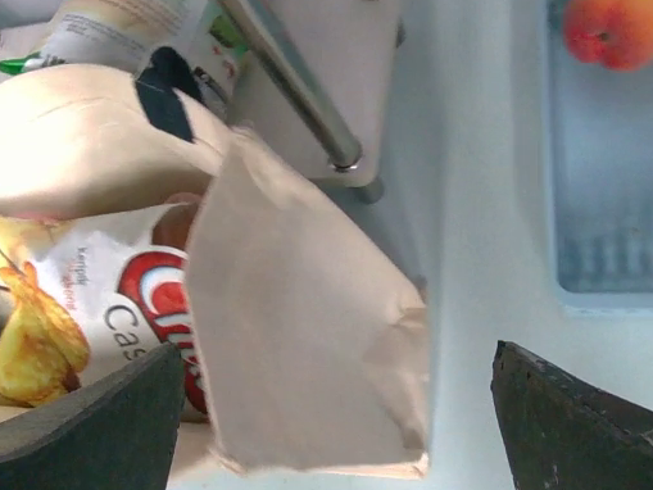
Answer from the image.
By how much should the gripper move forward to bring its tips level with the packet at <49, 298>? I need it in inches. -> Close to 4.3 inches.
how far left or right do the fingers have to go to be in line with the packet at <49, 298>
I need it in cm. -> Close to 16.2 centimeters to the left.
